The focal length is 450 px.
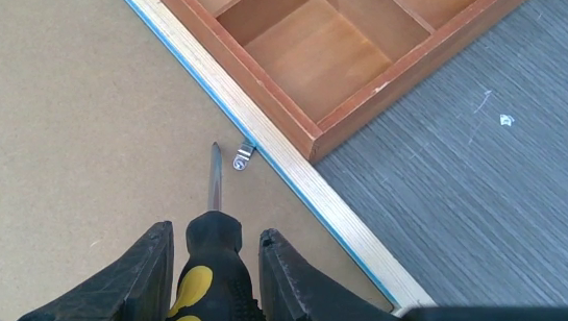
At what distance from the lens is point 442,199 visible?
27.0cm

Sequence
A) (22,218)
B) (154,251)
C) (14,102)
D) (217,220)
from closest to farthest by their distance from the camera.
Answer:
(154,251)
(217,220)
(22,218)
(14,102)

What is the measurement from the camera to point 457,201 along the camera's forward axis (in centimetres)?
27.0

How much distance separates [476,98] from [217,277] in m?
0.229

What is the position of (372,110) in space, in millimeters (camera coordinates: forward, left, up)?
(263, -49, 27)

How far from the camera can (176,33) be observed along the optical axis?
0.276m

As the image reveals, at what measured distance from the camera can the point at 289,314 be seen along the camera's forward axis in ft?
0.282

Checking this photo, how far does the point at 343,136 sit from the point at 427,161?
0.054m

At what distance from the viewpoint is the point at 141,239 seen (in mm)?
130

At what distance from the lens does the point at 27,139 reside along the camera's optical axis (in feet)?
0.840

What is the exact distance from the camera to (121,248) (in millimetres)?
239

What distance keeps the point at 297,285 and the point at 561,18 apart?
30.3cm

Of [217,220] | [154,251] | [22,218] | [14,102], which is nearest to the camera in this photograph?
[154,251]

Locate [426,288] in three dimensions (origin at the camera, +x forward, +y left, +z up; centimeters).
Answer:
(25.2, -7.6, -6.9)

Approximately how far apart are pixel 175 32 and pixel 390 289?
0.632 feet

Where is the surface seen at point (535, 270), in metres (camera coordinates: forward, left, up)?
(0.260, -0.135, -0.060)

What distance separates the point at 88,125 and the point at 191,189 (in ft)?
0.249

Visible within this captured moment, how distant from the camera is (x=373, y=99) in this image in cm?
24.4

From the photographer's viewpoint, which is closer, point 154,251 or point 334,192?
point 154,251

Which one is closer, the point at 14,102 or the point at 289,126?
the point at 289,126

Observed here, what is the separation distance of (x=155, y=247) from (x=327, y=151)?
6.43 inches

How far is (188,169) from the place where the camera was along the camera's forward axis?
0.258 m

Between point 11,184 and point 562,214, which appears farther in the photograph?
point 562,214
